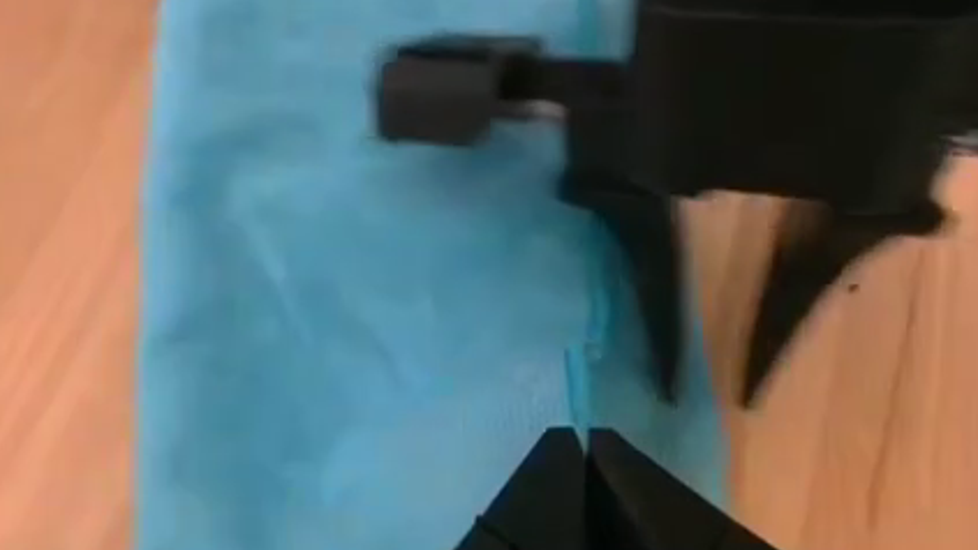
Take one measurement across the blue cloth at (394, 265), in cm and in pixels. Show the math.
Real size ≈ 13.1 cm
Edge pixels: (144, 265), (616, 265)
Apparent size = 616 − 144 = 472 px
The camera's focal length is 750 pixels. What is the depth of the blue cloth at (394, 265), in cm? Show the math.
Depth = focal length × real size ÷ apparent size = 750 × 13.1 ÷ 472 = 20.8 cm
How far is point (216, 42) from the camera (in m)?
0.215
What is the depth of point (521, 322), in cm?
21.5
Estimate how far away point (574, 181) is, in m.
0.180
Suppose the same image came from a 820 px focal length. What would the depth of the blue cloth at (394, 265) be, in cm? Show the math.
Depth = focal length × real size ÷ apparent size = 820 × 13.1 ÷ 472 = 22.8 cm
